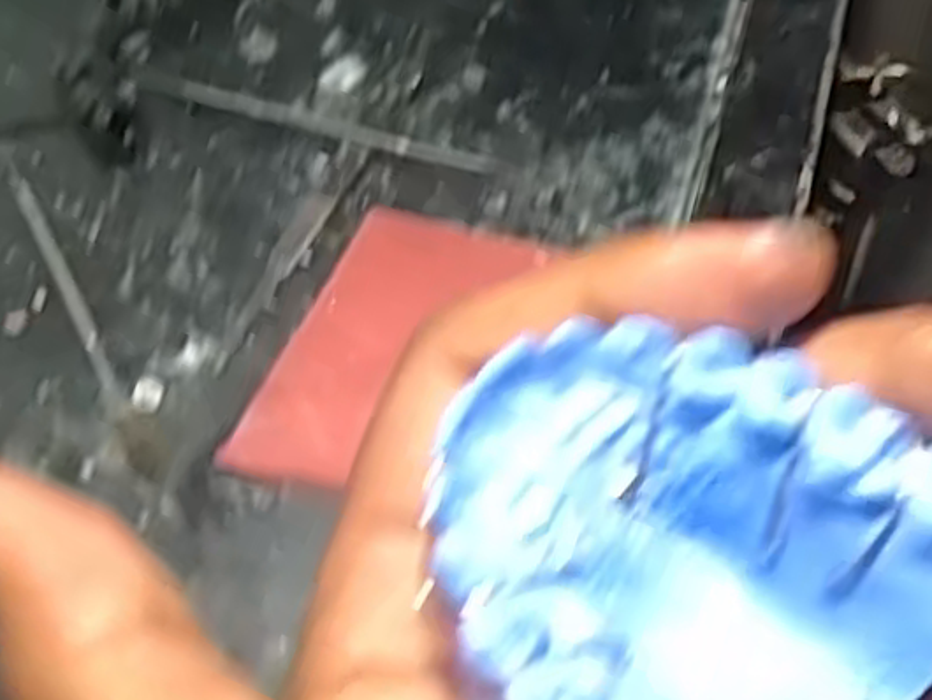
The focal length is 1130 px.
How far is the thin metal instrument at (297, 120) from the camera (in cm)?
37.7
